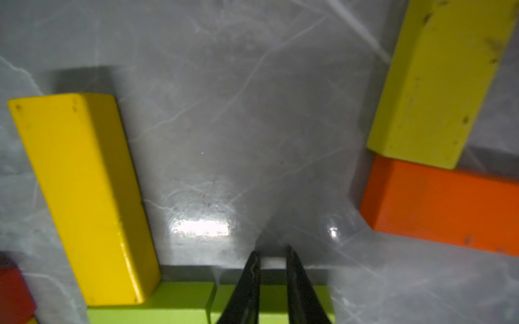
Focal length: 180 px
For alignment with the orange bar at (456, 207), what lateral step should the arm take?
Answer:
7.8 cm right, roughly.
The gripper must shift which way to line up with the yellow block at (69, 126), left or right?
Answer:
Left, no doubt.
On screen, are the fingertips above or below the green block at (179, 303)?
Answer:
In the image, the fingertips are above the green block at (179, 303).
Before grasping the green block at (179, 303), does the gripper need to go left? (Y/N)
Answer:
Y.
